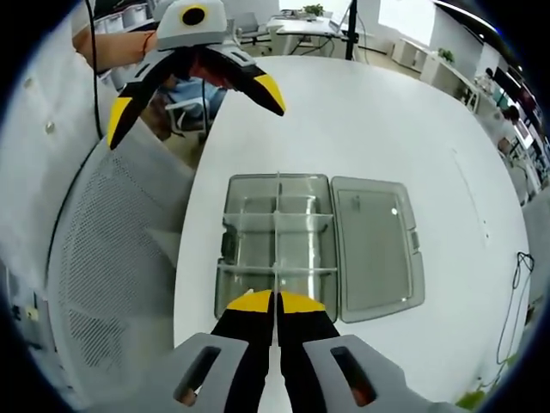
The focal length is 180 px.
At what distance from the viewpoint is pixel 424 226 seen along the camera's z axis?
0.211 metres

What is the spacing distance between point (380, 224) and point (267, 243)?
141mm

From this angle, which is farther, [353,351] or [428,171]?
[428,171]

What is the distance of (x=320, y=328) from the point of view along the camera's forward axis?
0.220 ft

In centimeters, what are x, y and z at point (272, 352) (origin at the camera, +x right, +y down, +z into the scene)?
(-0.3, 16.2, 16.3)

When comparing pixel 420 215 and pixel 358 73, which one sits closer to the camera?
pixel 420 215

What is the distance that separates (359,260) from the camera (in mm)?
178

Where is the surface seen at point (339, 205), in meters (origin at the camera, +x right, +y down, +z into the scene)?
(0.074, -0.007, 0.202)

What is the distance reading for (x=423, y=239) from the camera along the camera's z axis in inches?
8.01

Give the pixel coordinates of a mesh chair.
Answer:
[113, 259]

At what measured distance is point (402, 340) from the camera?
148mm

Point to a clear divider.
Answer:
(277, 259)

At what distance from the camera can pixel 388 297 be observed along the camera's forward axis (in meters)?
0.158

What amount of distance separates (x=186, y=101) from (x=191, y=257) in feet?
2.809

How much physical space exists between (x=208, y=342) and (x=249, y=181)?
0.600ft

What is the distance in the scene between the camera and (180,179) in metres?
0.258

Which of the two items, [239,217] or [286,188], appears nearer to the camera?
[239,217]

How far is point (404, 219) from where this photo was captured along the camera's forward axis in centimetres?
19.3

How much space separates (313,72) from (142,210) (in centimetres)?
55.3
